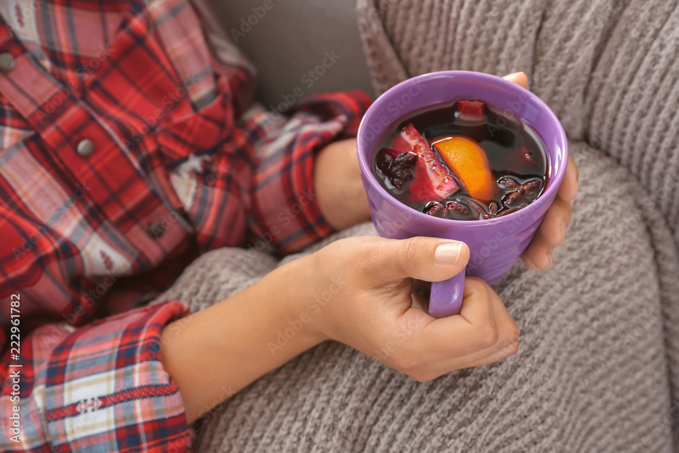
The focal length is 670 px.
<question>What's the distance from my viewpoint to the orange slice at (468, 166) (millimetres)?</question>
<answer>328 millimetres</answer>
